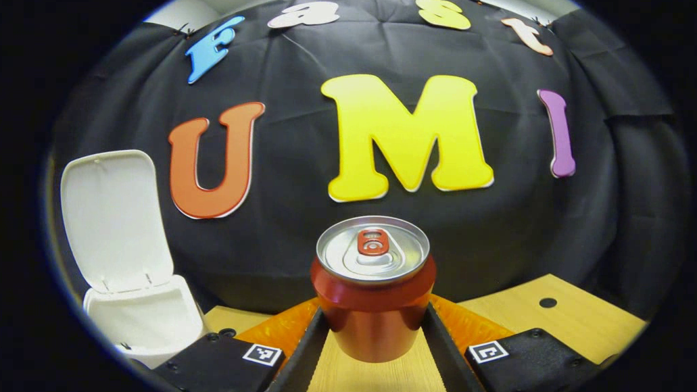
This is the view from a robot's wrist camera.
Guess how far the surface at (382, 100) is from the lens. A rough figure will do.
About 39 centimeters.
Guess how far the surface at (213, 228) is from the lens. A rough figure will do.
About 42 centimeters.
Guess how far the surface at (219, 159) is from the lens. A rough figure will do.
About 43 centimeters.
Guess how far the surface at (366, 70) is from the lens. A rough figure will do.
About 40 centimeters.
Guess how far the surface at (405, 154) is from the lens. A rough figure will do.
About 39 centimeters.
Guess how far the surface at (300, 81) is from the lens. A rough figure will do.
About 42 centimeters.
